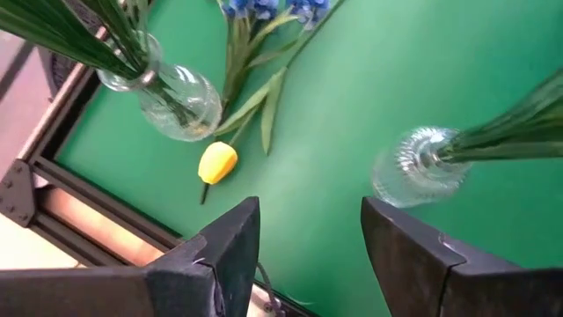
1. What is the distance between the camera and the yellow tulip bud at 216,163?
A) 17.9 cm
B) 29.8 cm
B)
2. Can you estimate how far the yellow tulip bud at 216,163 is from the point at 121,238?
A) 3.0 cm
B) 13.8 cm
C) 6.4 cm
B)
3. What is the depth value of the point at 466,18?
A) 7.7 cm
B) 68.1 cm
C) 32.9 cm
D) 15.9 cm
C)
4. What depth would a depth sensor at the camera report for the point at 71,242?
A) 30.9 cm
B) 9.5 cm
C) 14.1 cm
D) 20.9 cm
A)
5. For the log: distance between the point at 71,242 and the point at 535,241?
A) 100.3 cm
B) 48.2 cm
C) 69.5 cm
B)
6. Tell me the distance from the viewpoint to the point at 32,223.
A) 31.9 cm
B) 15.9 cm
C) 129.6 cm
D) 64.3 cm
A)
